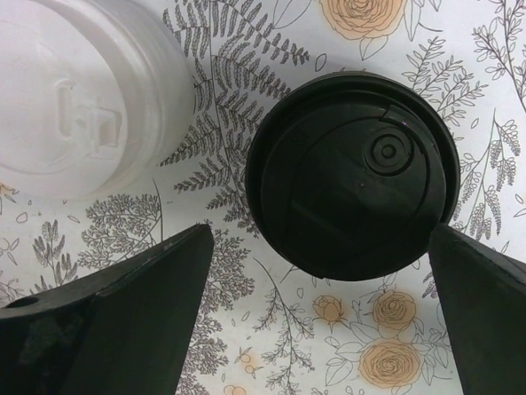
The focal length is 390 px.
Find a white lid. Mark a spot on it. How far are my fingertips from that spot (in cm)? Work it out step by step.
Where the fingertips would meet: at (319, 233), depth ≈ 14.9 cm
White lid: at (34, 110), depth ≈ 14.7 cm
Ahead = object depth − fingertip depth = 14.7 − 14.9 = -0.2 cm
Right of the fingertips ≈ -11.0 cm
Down from the fingertips ≈ -4.8 cm
Distance = √(ahead² + right² + down²) = √((-0.2)² + (-11.0)² + (-4.8)²) = 12.0 cm
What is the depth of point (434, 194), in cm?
14.8
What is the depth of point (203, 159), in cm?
20.9
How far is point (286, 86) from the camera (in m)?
0.195
